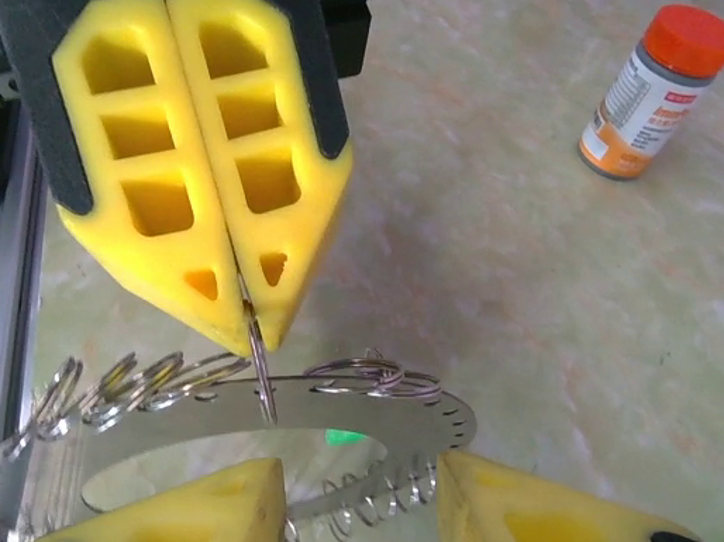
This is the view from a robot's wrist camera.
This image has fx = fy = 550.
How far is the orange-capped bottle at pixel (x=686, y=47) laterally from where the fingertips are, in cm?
19.8 centimeters to the right
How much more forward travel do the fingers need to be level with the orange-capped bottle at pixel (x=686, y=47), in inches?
11.0 inches
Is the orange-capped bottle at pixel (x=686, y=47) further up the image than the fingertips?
yes
